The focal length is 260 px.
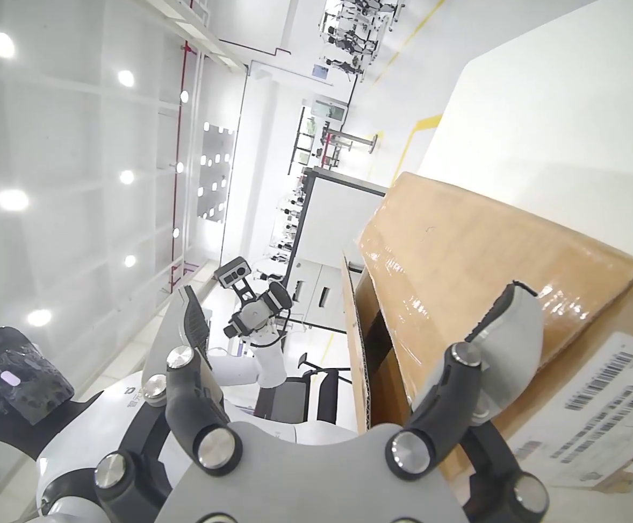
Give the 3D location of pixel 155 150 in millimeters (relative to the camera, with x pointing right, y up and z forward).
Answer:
(-2677, 1779, 4210)

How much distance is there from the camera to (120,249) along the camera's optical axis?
157.76 inches

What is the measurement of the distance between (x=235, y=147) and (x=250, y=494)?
5949 mm

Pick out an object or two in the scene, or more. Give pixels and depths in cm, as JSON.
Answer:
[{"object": "box", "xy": [488, 241], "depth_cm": 14.5}, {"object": "white label", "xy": [596, 403], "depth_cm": 9.7}]

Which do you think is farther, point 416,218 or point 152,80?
point 152,80

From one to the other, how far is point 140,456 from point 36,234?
4.166 meters

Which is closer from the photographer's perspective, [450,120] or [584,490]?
[584,490]

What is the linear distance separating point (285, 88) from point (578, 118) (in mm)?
5465

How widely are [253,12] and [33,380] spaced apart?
582.6 centimetres

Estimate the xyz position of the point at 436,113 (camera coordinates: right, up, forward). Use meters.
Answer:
(1.029, 1.251, 2.200)

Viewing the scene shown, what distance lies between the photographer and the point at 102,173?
3.426m

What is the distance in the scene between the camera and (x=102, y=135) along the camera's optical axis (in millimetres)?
3293

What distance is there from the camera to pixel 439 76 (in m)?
2.290

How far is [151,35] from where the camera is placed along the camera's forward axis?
3528mm

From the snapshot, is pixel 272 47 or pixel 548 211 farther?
pixel 272 47

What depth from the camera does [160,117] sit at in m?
4.176

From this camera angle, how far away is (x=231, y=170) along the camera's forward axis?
5.450 meters

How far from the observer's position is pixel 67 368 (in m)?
3.466
